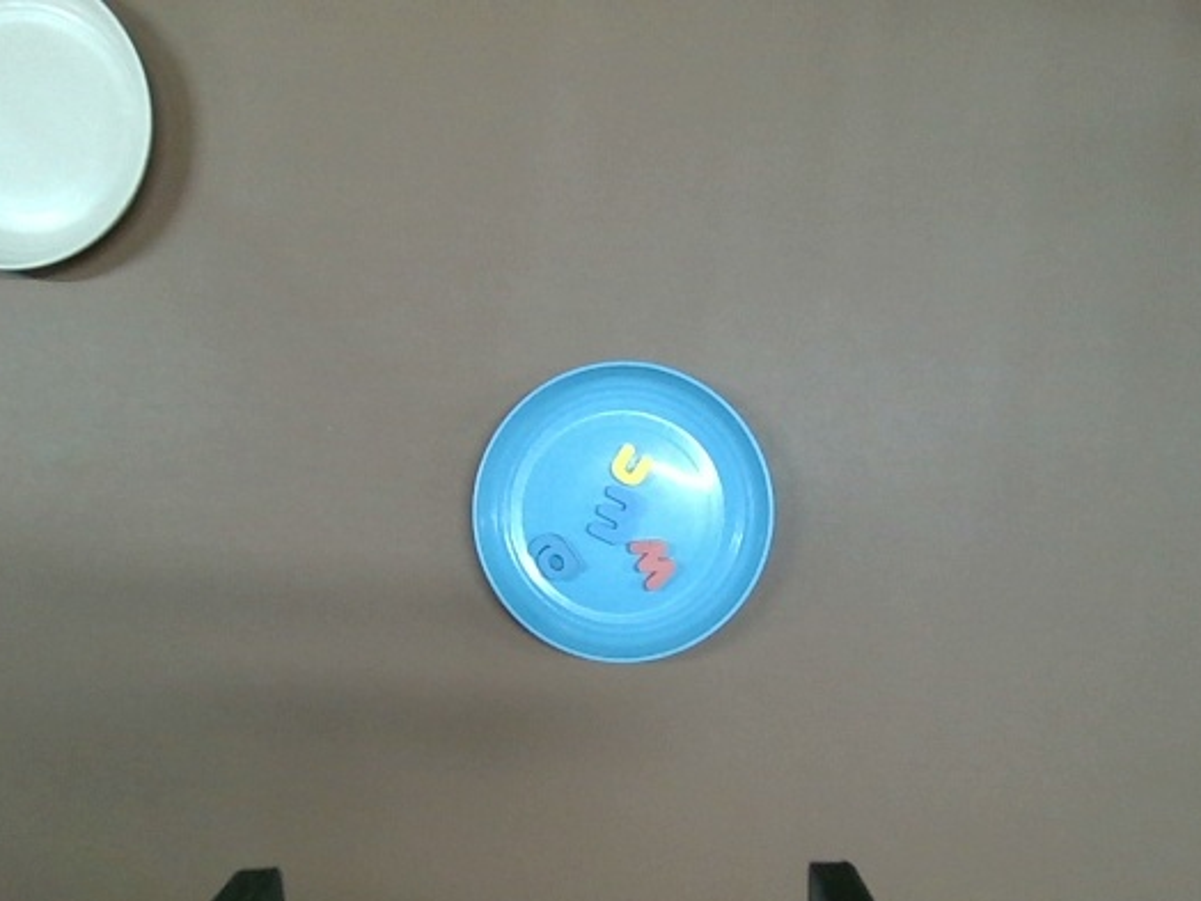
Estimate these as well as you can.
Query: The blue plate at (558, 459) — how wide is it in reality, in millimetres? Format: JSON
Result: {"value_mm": 197}
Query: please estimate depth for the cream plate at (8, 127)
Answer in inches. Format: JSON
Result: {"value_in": 23.3}
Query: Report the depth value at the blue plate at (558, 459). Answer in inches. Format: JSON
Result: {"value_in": 23.6}
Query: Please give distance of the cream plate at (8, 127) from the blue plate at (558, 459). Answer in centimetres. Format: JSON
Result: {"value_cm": 43.3}
